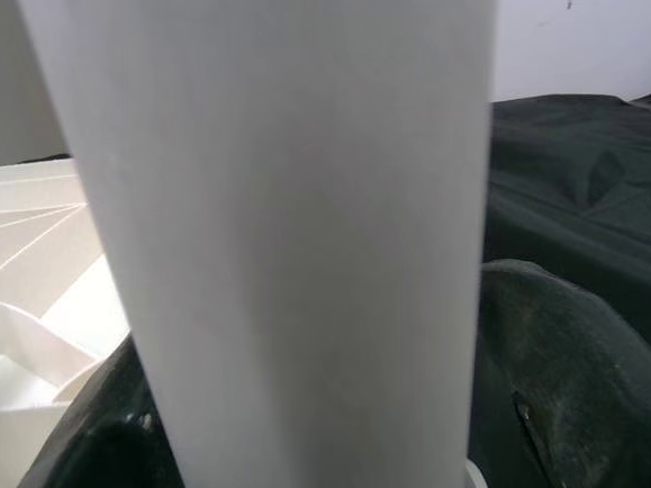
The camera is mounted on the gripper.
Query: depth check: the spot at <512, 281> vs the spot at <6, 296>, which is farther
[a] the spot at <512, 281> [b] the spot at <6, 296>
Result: b
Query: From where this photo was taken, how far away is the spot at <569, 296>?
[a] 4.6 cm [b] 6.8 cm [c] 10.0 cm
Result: b
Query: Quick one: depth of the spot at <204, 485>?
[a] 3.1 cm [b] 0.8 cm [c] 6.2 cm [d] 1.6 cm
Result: c
